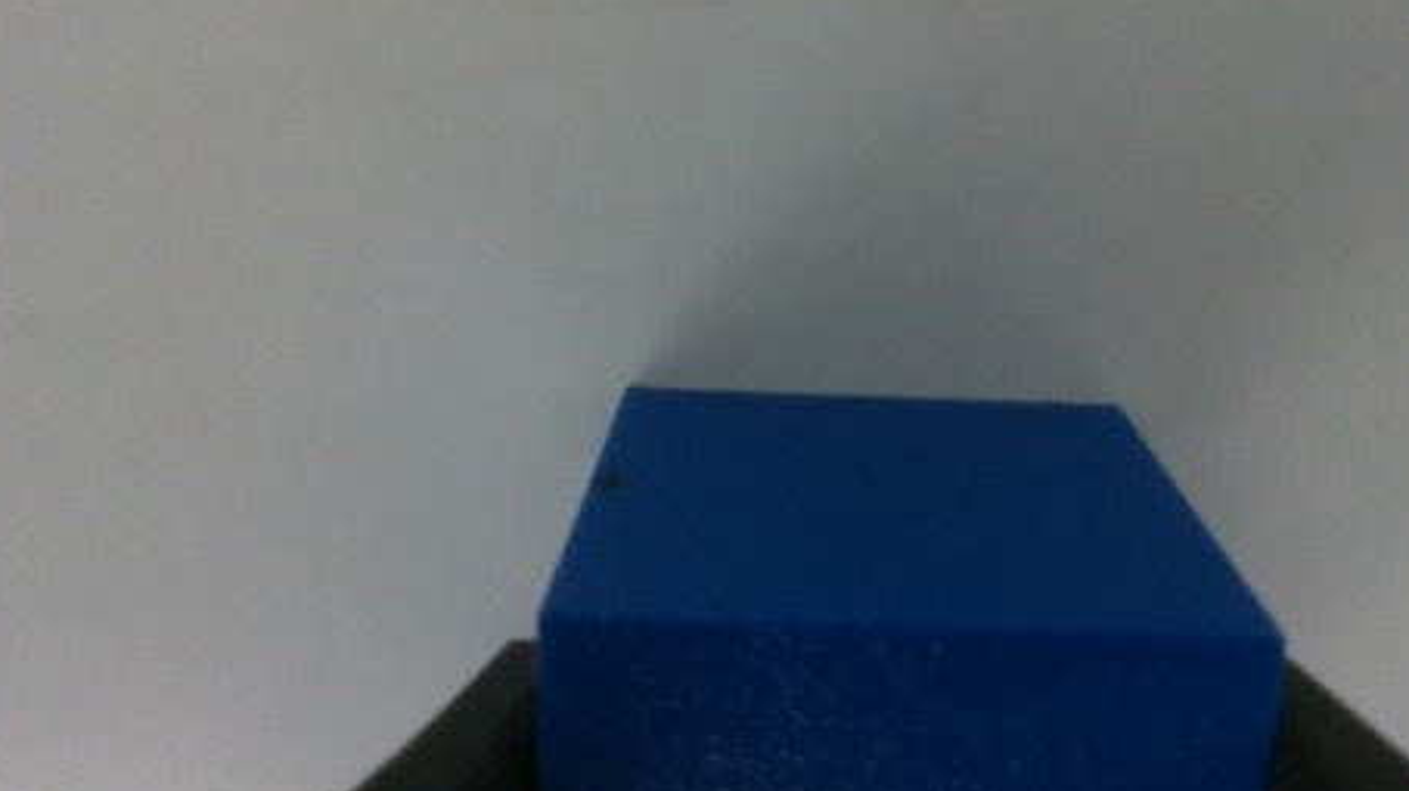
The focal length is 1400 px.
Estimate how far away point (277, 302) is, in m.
0.140
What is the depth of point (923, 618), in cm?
9.7
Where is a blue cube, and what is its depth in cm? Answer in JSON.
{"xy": [910, 687], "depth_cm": 9.7}
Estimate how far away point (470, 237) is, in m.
0.139
